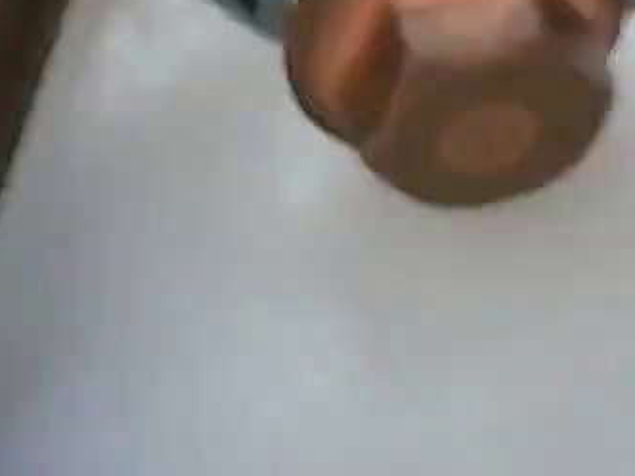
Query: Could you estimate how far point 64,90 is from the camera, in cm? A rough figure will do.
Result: 13 cm
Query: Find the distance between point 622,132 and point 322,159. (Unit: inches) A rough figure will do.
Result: 2 in
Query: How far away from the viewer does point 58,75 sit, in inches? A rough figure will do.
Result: 5 in
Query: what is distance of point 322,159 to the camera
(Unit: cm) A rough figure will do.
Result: 13 cm
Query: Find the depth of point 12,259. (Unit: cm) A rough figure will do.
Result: 14 cm
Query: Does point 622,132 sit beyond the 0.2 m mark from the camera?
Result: nope
